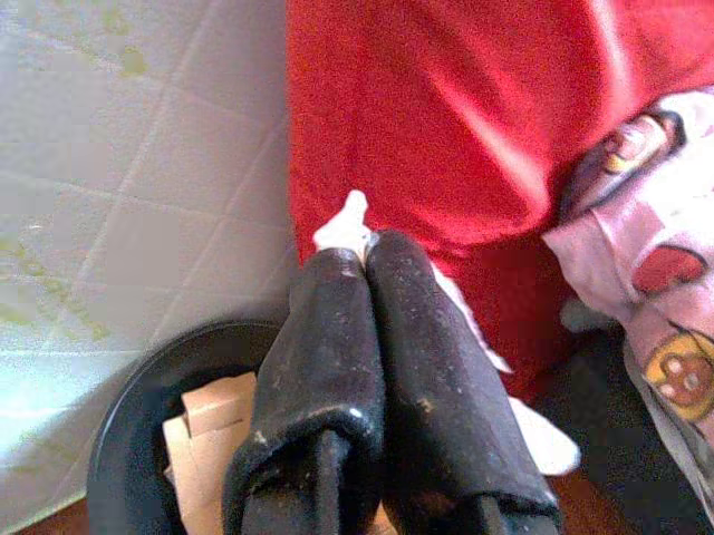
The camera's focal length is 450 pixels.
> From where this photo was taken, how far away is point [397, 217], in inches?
13.3 in, roughly.
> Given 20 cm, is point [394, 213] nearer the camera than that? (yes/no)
no
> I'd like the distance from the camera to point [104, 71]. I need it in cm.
I'd estimate 31.8 cm.
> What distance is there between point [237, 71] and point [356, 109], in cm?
Approximately 16.2 cm.
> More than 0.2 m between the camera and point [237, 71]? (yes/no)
yes
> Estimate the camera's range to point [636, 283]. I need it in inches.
I'd estimate 16.3 in.
